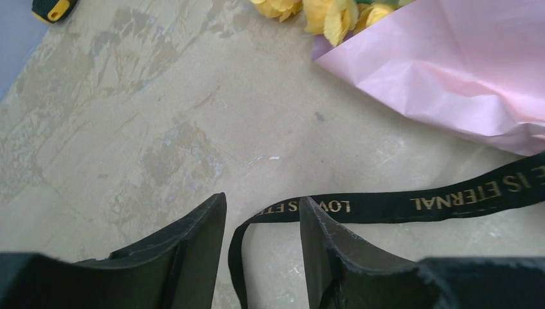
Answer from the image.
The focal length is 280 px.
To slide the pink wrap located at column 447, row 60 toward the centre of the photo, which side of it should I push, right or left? right
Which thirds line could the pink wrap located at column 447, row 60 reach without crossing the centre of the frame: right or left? right
